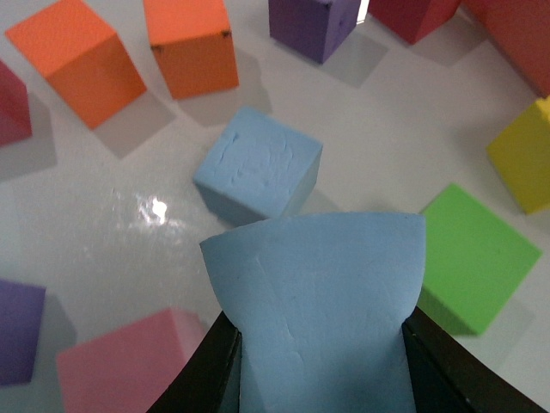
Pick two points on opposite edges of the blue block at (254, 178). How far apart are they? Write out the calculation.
Physical size ~ 7.6 cm
Edges: (232, 224), (282, 124)
Size in the image = sqrt((282 - 232)**2 + (224 - 124)**2) = 112 px
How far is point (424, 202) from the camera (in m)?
0.26
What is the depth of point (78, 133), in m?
0.29
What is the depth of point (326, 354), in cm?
8.0
